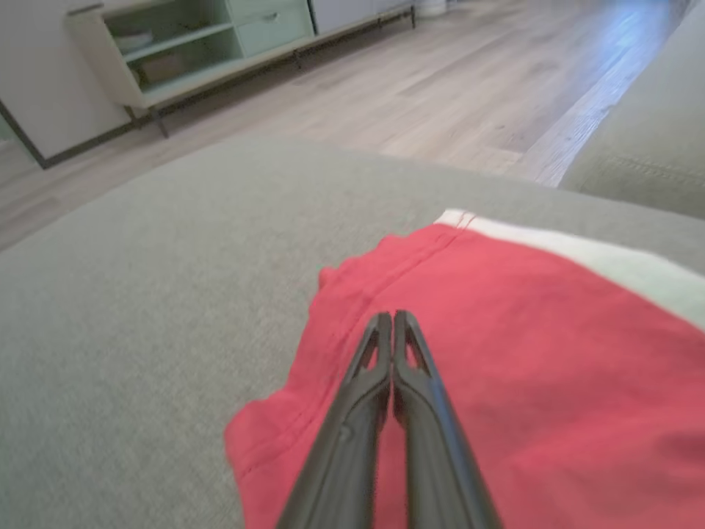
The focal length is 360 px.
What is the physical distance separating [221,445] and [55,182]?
76.63 inches

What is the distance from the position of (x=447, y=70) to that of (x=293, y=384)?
1981 millimetres

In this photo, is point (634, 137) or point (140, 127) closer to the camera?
point (634, 137)

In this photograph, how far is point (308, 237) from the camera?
0.254 metres

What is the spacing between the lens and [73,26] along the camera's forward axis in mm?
1600

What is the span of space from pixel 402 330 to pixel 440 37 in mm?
2687

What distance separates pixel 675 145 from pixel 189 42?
6.925 ft

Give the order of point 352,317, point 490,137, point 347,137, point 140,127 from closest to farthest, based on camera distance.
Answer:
point 352,317, point 490,137, point 347,137, point 140,127

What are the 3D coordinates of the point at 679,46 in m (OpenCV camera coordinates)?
(0.497, -0.335, 0.512)

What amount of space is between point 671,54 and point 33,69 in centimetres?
215.7

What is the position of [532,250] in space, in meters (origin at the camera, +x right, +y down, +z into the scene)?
(0.069, -0.006, 0.134)

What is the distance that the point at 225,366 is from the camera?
0.597 feet

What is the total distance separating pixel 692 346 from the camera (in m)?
0.104

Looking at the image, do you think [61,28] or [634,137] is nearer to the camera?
[634,137]

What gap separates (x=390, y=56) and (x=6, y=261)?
2192 millimetres

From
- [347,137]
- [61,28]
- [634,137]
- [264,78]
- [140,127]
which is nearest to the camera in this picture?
[634,137]

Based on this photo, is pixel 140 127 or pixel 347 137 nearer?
pixel 347 137

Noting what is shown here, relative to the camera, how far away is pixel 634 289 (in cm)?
11.8

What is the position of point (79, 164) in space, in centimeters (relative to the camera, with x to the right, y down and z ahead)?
(-120.9, -43.9, 172.9)

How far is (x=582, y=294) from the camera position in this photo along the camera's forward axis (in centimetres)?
11.9

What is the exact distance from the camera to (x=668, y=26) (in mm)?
1768

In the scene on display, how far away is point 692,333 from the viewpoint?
0.350 ft

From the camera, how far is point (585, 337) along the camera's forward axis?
0.111 meters
